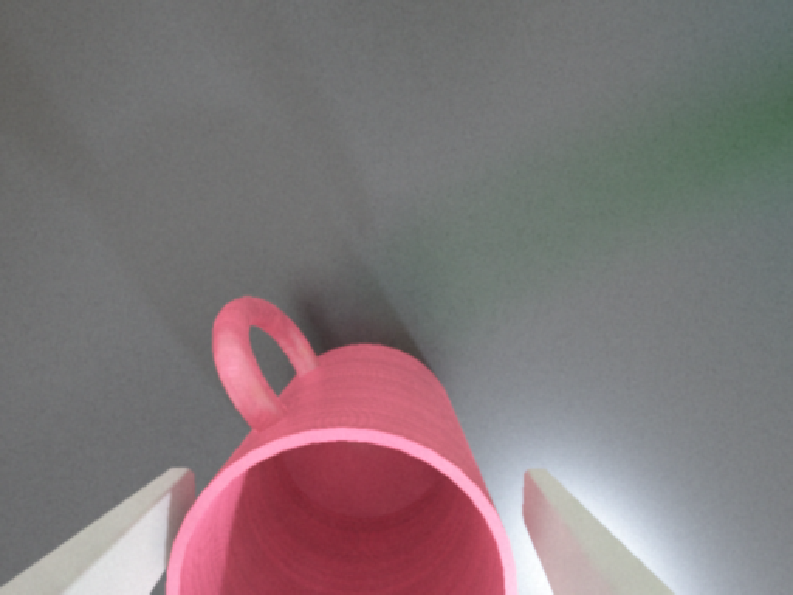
State the lateral offset of the spot at [73, 442] with respect to the gripper tips.
(a) left 14 centimetres
(b) right 14 centimetres
a
Give me the side offset to the spot at [271, 189], measured from the fingertips.
(a) right 5 centimetres
(b) left 5 centimetres
b
In the wrist cam view, is the spot at [271, 189] up or down from where the gripper points, and by how much?
(a) down 9 centimetres
(b) up 9 centimetres
b
Alignment to the spot at [192, 3], two components please: lateral and vertical.
(a) left 8 centimetres / up 17 centimetres
(b) right 8 centimetres / up 17 centimetres
(c) right 8 centimetres / down 17 centimetres
(d) left 8 centimetres / down 17 centimetres
a
Does reaching the mug mean moving the hand left or right?
(a) right
(b) left
b
